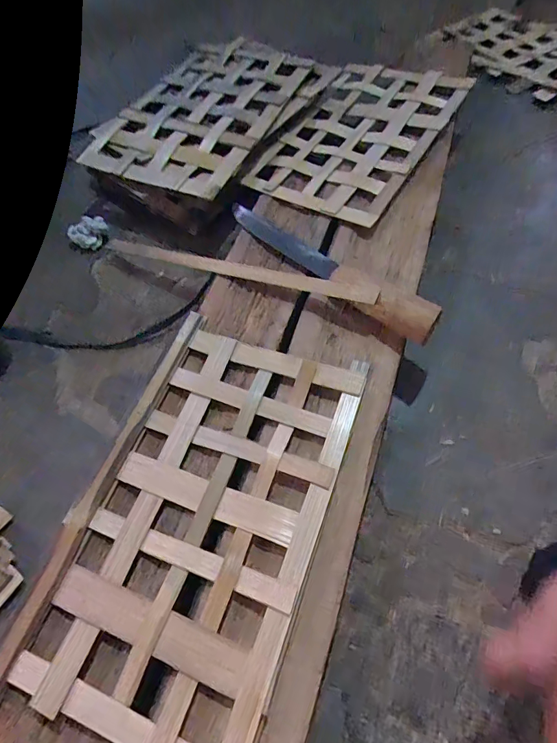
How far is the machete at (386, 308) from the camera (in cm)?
50.3
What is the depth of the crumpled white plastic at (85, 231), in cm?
63.3
